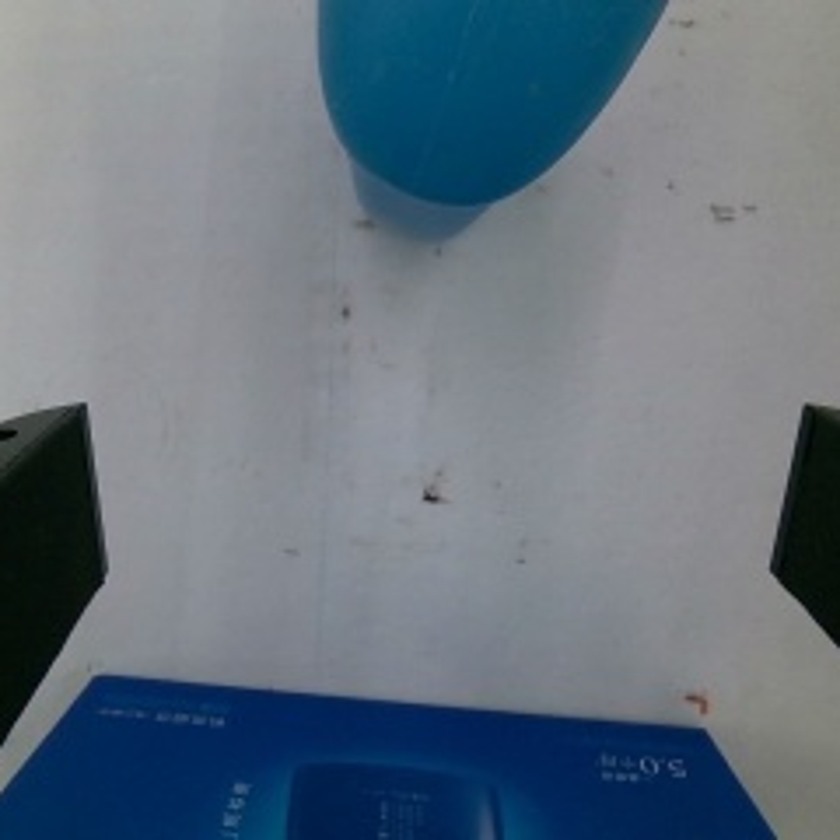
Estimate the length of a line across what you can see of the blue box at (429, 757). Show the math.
True size: about 24.1 cm
Edges: (33, 757), (719, 757)
Size in the image = 719 - 33 = 686 px
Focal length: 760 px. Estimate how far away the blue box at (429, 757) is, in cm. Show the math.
Depth = focal length * true size / size in the image = 760 * 24.1 / 686 = 26.7 cm
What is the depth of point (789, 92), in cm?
25.7
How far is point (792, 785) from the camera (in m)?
0.300
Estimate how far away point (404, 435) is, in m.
0.281
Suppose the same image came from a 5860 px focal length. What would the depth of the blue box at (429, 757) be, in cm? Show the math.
Depth = focal length * true size / size in the image = 5860 * 24.1 / 686 = 205.9 cm
